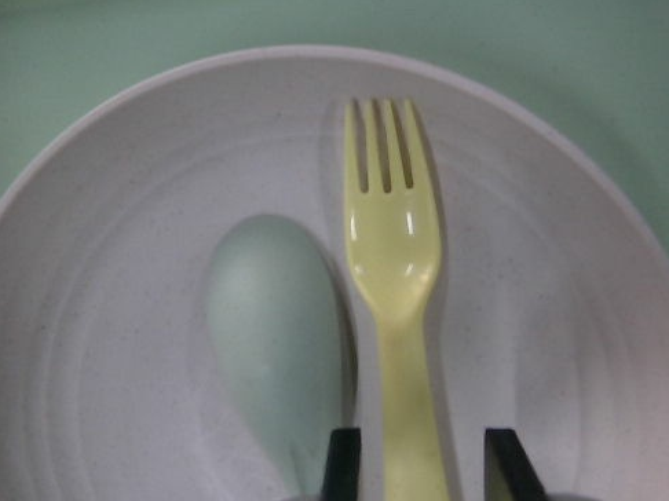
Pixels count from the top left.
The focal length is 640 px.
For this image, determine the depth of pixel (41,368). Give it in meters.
Approx. 0.184 m.
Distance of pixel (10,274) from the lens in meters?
Approx. 0.172 m.
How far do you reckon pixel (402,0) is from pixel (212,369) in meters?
Approx. 0.115 m.
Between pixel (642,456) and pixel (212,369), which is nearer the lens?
Pixel (642,456).
